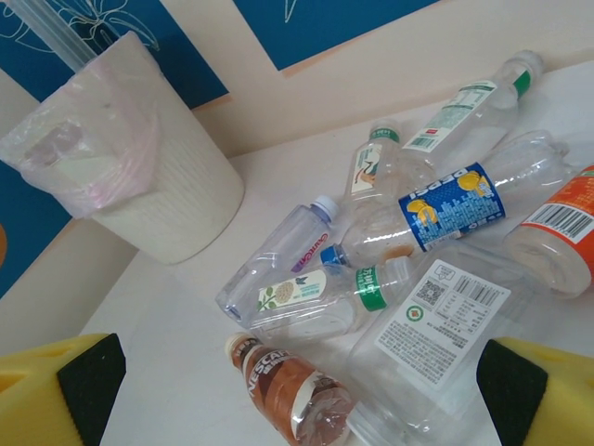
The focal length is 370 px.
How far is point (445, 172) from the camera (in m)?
0.360
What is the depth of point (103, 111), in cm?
45.4
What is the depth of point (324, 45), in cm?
52.7
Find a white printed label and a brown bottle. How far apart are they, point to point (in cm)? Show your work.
White printed label: at (475, 93), depth: about 37.9 cm
Brown bottle: at (308, 406), depth: about 25.8 cm
Offset in the image plane: about 32.1 cm
Depth offset = 37.9 - 25.8 = 12.1 cm
Straight-line distance = sqrt(offset in the image plane^2 + depth offset^2) = sqrt(32.1^2 + 12.1^2) = 34.3 cm
